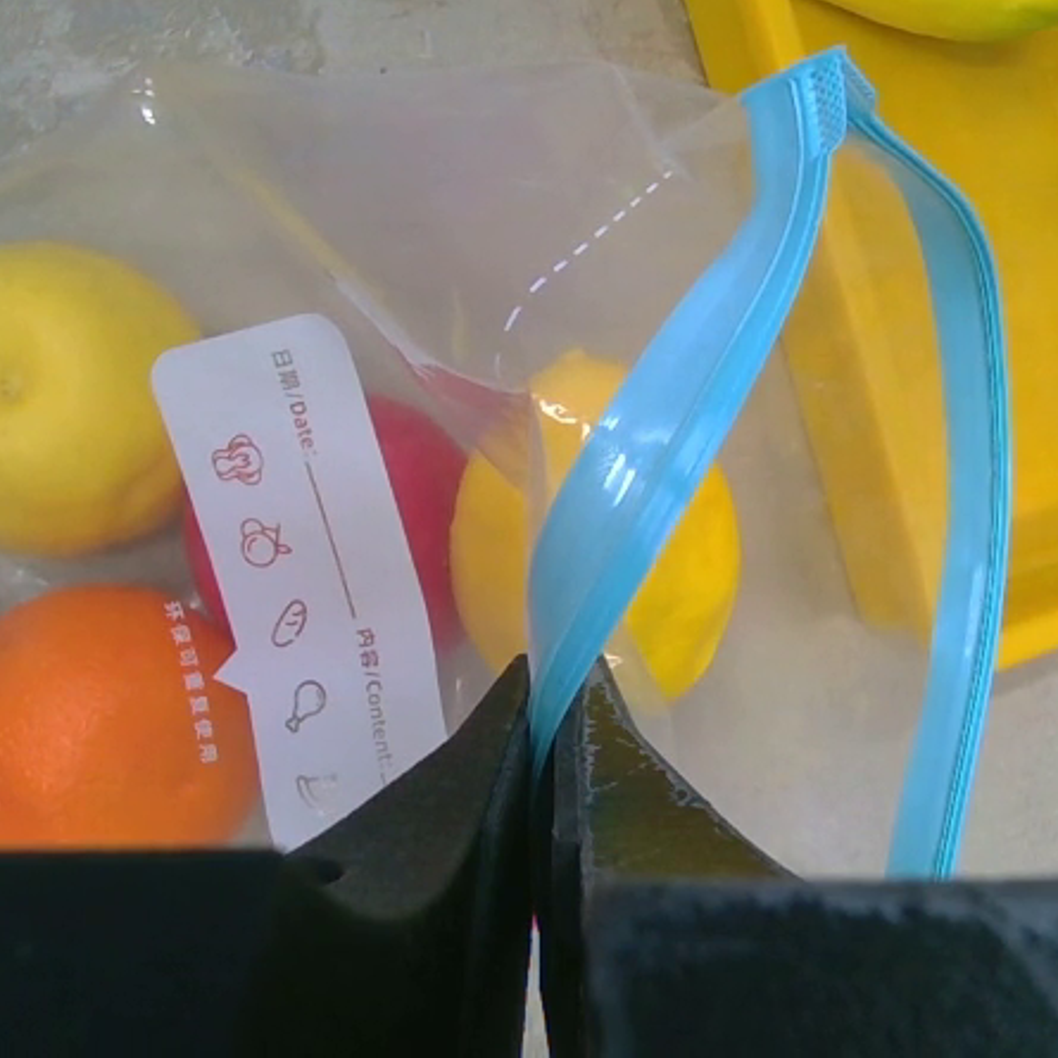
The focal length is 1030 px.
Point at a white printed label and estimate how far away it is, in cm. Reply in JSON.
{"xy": [329, 666], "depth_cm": 19.0}
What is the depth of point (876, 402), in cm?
31.5
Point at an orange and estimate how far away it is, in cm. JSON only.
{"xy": [84, 747], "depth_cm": 20.4}
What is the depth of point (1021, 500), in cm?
39.3
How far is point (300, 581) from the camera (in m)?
0.19
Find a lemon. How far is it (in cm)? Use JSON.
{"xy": [15, 422], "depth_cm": 22.2}
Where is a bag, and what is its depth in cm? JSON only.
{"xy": [426, 338], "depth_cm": 33.0}
